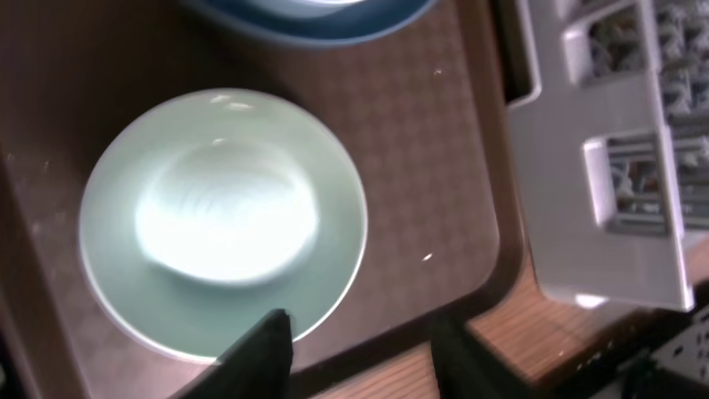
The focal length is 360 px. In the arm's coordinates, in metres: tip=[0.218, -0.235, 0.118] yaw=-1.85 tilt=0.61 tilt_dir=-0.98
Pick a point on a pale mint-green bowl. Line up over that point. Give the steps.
Pale mint-green bowl: pixel (223, 220)
Going straight down, the gripper lands at: (269, 258)
Offset right in the image ≈ -0.025 m
Offset up in the image ≈ 0.022 m
Image right, in the arm's axes = (cos(yaw), sin(yaw)) = (cos(-1.85), sin(-1.85)) = (-0.276, -0.961)
Image up, in the arm's axes = (-sin(yaw), cos(yaw)) = (0.961, -0.276)
Move = offset right × image right + offset up × image up = -0.025 × (-0.276, -0.961) + 0.022 × (0.961, -0.276) = (0.028, 0.018) m
New position = tip + move = (0.218, -0.235) + (0.028, 0.018) = (0.246, -0.217) m
Distance to move = √(0.028² + 0.018²) = 0.033 m
Lined up before the move (within 0.02 m)? 0.033 ≥ 0.02, so no
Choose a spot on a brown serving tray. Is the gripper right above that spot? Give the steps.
Brown serving tray: pixel (102, 57)
Going straight down, the gripper lands at: (269, 258)
Offset right in the image ≈ -0.081 m
Offset up in the image ≈ 0.103 m
Image right, in the arm's axes = (cos(yaw), sin(yaw)) = (cos(-1.85), sin(-1.85)) = (-0.276, -0.961)
Image up, in the arm's axes = (-sin(yaw), cos(yaw)) = (0.961, -0.276)
Move = offset right × image right + offset up × image up = -0.081 × (-0.276, -0.961) + 0.103 × (0.961, -0.276) = (0.121, 0.049) m
New position = tip + move = (0.218, -0.235) + (0.121, 0.049) = (0.339, -0.186) m
Distance to move = √(0.121² + 0.049²) = 0.131 m
Lined up (within 0.02 m)? 0.131 ≥ 0.02, so no
